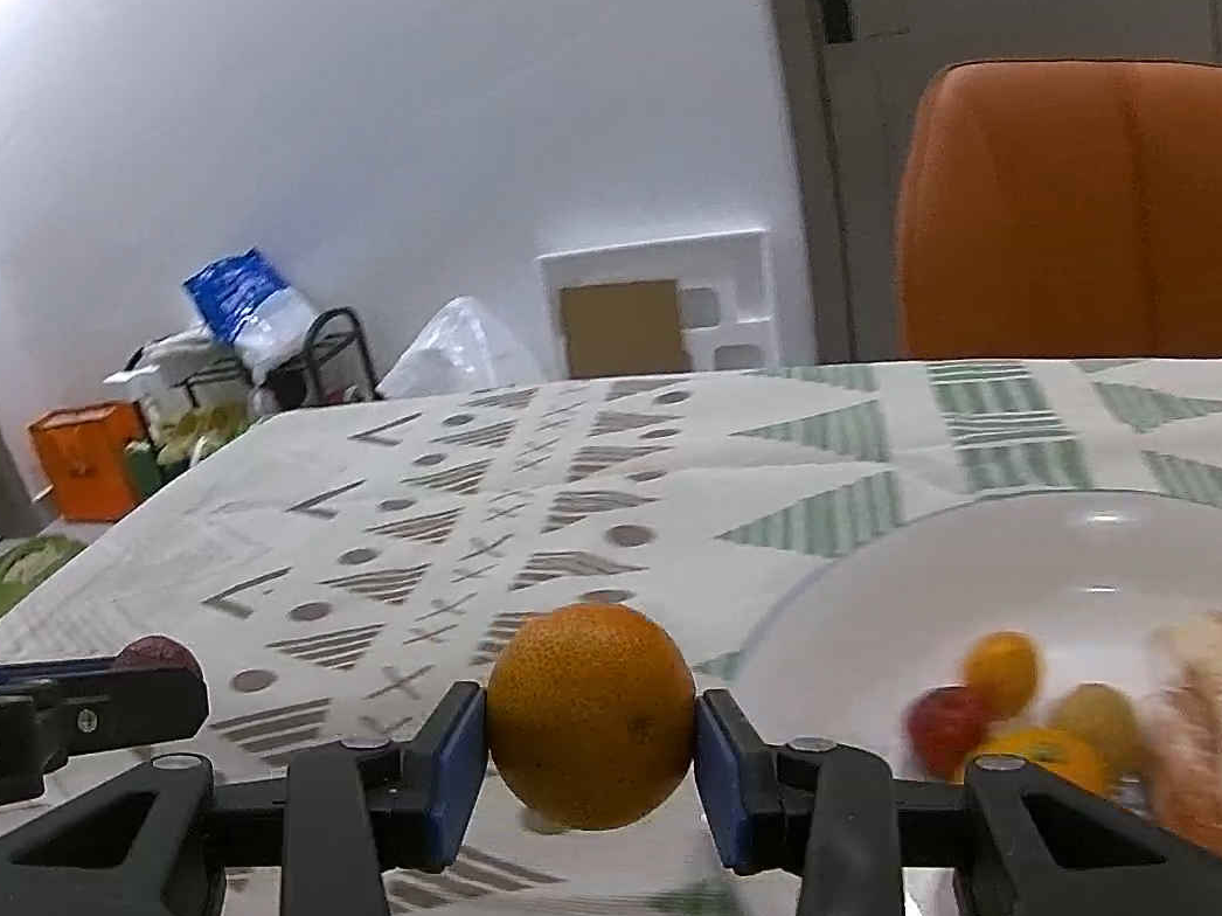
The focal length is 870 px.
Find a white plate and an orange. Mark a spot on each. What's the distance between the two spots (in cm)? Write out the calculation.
White plate: at (841, 613), depth ≈ 23.7 cm
Orange: at (590, 715), depth ≈ 12.2 cm
Gap in the image plane ≈ 7.0 cm
Depth gap = 23.7 − 12.2 = 11.5 cm
Straight-line distance = √(gap in the image plane² + depth gap²) = √(7.0² + 11.5²) = 13.5 cm
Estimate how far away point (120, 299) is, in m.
2.077
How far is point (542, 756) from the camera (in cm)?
12.3
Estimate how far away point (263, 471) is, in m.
0.502
